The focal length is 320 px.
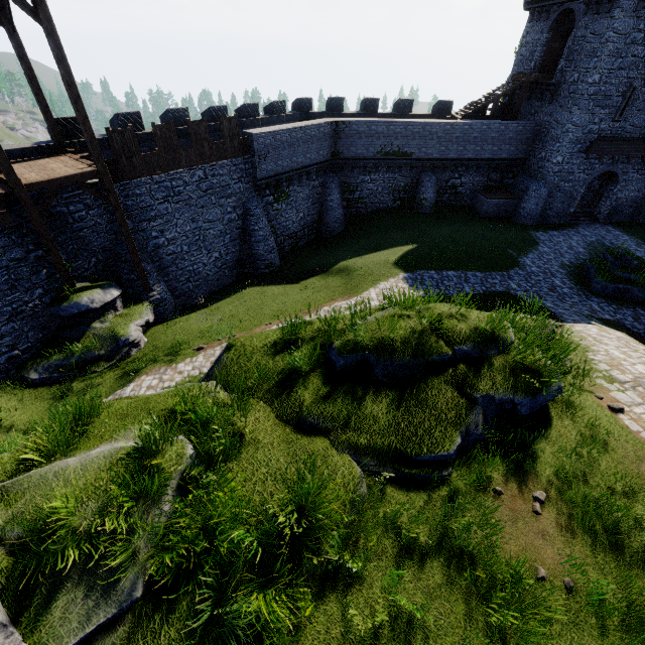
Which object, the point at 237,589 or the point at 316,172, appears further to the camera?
the point at 316,172

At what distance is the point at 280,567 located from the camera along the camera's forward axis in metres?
4.75

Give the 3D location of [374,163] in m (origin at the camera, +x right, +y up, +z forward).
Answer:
(4.29, 13.13, 26.67)

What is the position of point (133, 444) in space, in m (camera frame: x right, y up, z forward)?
(-3.15, -2.04, 5.38)

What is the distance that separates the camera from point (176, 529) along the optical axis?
4312 millimetres

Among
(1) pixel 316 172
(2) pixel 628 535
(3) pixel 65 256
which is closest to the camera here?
(2) pixel 628 535

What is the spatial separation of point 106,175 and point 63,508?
14.1 m

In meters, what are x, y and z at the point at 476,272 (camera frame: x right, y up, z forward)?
(9.55, 3.10, 20.05)

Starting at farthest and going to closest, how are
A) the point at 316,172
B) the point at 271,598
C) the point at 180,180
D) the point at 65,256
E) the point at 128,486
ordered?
the point at 316,172, the point at 180,180, the point at 65,256, the point at 128,486, the point at 271,598

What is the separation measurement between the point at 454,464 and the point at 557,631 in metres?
2.42

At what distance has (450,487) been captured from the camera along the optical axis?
5.67 metres

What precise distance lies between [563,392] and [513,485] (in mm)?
3042

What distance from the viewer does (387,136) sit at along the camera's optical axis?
82.2ft

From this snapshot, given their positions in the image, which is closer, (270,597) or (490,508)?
(270,597)

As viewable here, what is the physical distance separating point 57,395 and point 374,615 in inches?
560

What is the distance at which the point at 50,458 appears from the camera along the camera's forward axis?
5180 mm

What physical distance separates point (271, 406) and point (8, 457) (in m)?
4.31

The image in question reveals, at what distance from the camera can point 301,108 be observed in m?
26.6

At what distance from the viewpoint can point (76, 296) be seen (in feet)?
45.9

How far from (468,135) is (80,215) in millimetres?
27032

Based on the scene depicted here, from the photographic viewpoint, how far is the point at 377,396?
6.52 metres

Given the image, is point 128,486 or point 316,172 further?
point 316,172

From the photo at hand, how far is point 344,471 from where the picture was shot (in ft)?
18.6
